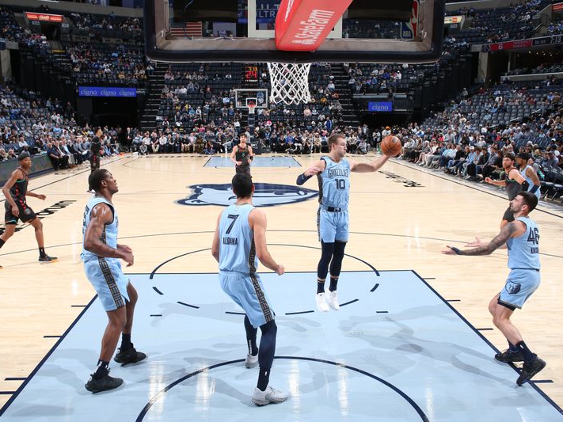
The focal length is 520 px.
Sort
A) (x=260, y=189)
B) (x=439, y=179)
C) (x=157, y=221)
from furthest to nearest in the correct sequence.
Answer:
(x=439, y=179), (x=260, y=189), (x=157, y=221)

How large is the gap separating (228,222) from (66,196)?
11.1 m

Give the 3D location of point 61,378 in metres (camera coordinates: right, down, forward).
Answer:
(-1.73, 1.31, 4.07)

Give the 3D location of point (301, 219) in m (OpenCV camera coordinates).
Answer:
(0.40, 0.17, 10.50)

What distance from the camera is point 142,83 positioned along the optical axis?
111 ft

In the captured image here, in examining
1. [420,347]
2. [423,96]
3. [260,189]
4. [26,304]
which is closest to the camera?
[420,347]

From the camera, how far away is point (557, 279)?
22.3ft

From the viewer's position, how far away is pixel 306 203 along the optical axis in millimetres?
12549

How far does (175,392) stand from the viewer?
3.89 m

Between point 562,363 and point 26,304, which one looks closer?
point 562,363

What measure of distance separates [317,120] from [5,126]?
16986mm

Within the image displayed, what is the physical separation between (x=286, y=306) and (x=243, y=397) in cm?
197

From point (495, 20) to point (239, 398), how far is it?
39078mm

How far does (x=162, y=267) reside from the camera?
721 cm

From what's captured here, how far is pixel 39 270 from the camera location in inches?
276

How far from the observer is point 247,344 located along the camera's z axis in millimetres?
4643

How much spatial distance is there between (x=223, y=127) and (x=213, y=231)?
22.0 m

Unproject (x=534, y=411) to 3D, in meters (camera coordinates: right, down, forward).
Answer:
(1.76, 1.40, 3.69)

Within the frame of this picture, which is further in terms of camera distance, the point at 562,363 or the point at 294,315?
the point at 294,315

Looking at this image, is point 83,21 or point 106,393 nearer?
point 106,393

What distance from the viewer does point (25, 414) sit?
355 centimetres

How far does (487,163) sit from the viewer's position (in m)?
16.1

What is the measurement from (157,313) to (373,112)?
106 feet
